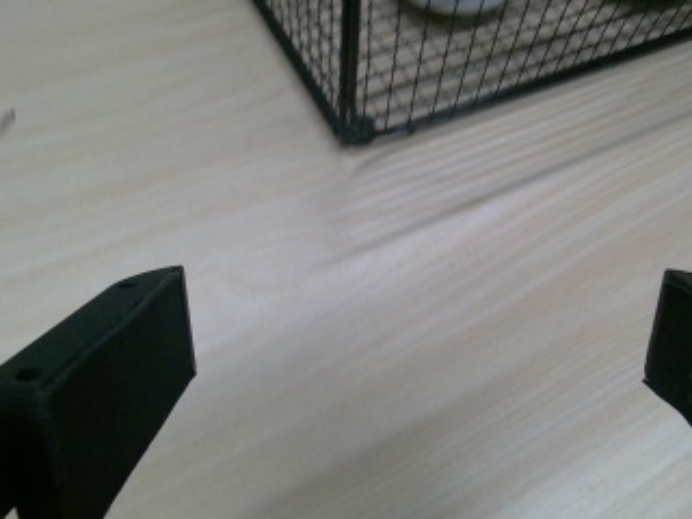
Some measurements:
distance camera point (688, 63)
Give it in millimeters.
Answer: approximately 269 millimetres
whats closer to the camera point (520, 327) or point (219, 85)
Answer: point (520, 327)
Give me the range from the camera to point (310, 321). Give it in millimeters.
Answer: approximately 190 millimetres
